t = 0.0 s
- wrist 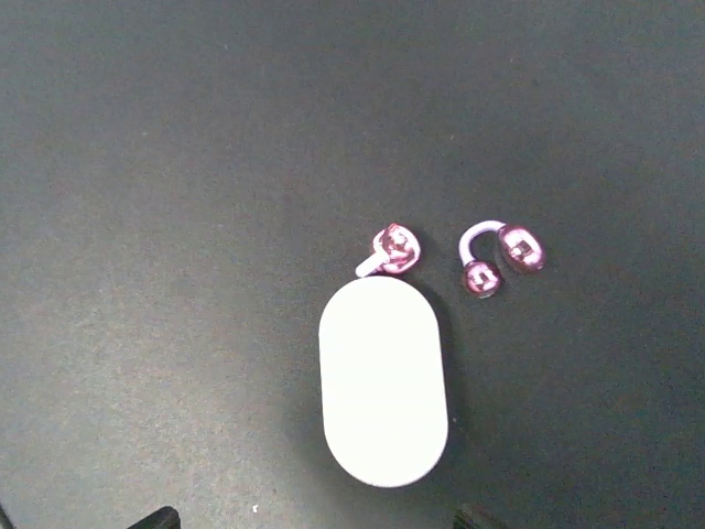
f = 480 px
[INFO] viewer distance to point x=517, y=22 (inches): 8
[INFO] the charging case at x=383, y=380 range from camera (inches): 6
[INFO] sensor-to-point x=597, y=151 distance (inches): 8
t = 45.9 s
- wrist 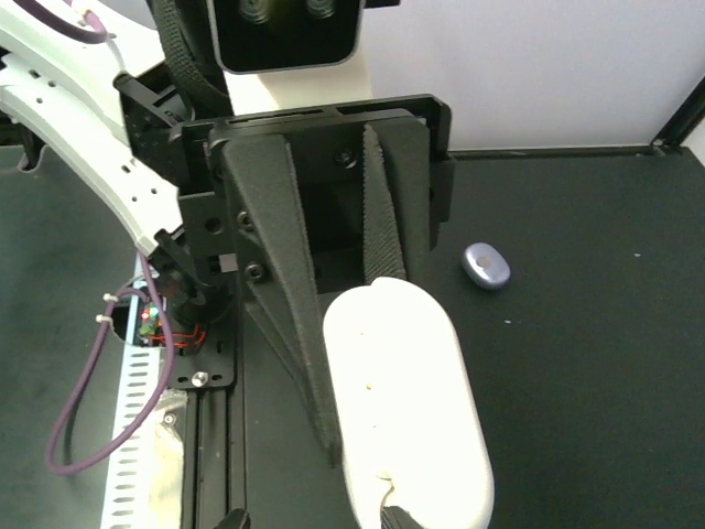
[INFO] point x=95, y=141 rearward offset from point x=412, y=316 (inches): 10
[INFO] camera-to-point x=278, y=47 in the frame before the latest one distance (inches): 8
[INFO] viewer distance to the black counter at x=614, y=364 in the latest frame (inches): 22
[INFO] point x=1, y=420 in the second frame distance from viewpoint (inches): 17
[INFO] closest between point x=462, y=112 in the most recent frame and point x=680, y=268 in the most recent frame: point x=680, y=268 in the most recent frame
